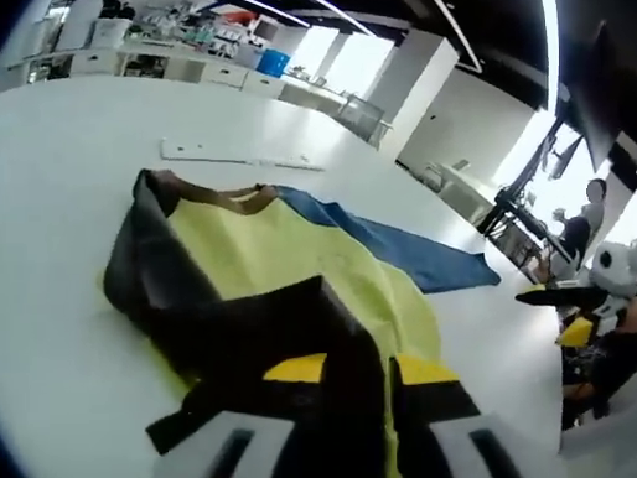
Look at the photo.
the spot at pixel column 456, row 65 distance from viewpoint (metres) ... 3.90
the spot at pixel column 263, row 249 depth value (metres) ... 0.23
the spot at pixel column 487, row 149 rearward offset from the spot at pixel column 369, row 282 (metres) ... 3.67
